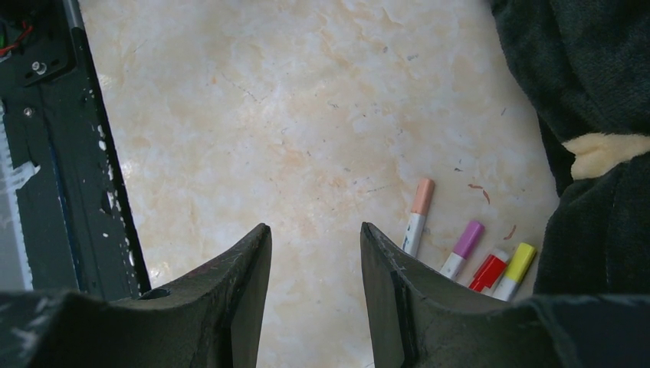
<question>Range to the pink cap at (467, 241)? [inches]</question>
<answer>10.3 in</answer>
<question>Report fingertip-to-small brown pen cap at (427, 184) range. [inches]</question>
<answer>6.1 in</answer>
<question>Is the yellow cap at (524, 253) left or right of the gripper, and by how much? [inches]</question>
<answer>6.2 in to the right</answer>
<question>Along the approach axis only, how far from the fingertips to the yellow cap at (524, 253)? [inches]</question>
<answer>1.7 in</answer>
